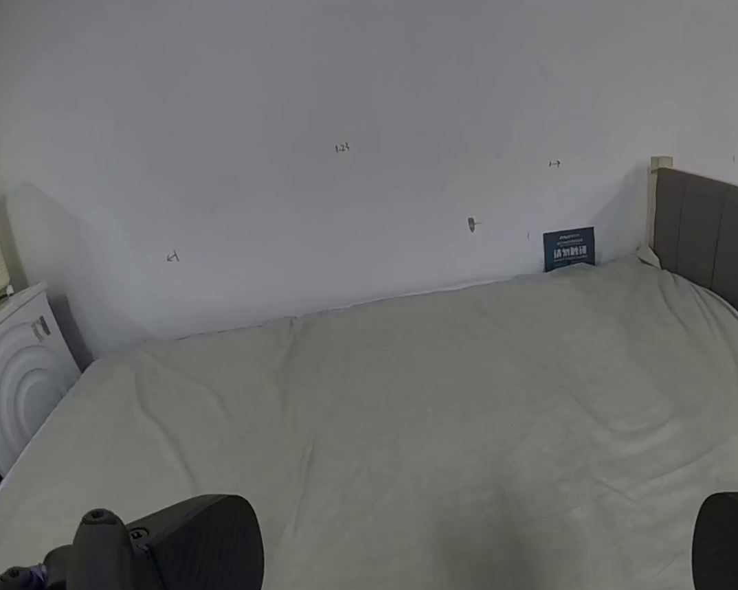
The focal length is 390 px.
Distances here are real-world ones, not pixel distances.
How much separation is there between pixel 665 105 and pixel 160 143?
5.253 ft

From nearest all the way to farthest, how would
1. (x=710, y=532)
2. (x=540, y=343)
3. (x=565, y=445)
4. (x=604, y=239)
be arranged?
(x=710, y=532), (x=565, y=445), (x=540, y=343), (x=604, y=239)

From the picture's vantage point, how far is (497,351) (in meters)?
0.771

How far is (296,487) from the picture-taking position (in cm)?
57.0

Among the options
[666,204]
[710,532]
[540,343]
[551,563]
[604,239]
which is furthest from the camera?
[604,239]

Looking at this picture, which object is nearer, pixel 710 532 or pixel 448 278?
pixel 710 532

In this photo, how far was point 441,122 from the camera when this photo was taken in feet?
3.331

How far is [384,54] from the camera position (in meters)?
0.958

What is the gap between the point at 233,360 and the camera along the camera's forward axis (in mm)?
1010

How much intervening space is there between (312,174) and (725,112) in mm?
1406

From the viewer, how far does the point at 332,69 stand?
0.985 meters

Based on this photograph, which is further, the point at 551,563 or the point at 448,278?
the point at 448,278

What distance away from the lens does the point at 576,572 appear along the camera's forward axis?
12.85 inches

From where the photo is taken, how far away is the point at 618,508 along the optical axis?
1.225ft

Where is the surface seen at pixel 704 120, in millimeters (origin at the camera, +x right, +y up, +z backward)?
(1068, 623, -874)

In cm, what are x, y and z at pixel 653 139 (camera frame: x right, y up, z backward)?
(86.4, 51.8, -93.7)

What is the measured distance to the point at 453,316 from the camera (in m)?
0.965

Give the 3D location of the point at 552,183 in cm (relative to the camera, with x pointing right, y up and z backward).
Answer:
(53.0, 34.4, -104.2)

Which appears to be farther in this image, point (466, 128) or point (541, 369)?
point (466, 128)

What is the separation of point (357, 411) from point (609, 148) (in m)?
1.033

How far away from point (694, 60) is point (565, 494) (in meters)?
1.362

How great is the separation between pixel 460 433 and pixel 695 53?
136.9cm

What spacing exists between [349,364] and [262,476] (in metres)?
0.330
